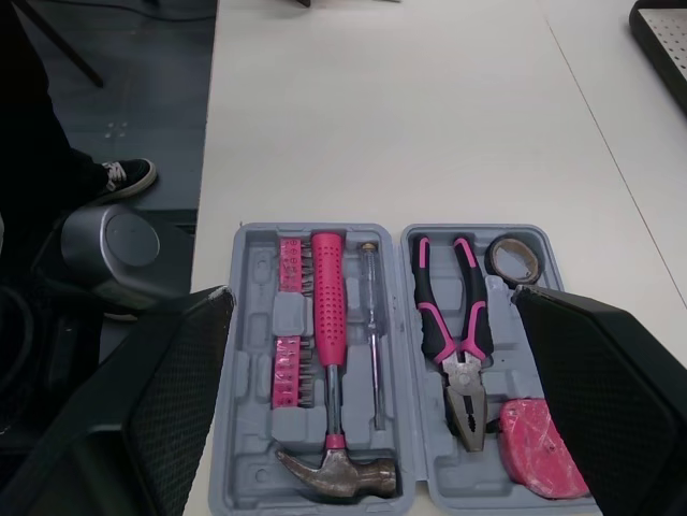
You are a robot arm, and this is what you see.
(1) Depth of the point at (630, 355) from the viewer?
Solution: 6.5 cm
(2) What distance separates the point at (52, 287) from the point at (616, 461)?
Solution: 37.0 cm
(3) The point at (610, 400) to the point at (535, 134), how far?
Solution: 41.0 cm
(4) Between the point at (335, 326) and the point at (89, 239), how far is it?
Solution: 24.7 cm
